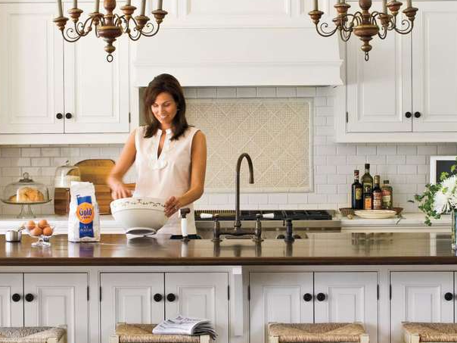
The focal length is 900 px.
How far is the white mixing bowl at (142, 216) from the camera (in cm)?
418.8
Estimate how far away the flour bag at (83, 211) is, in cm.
421.1
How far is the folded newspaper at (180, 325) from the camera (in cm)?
376.6
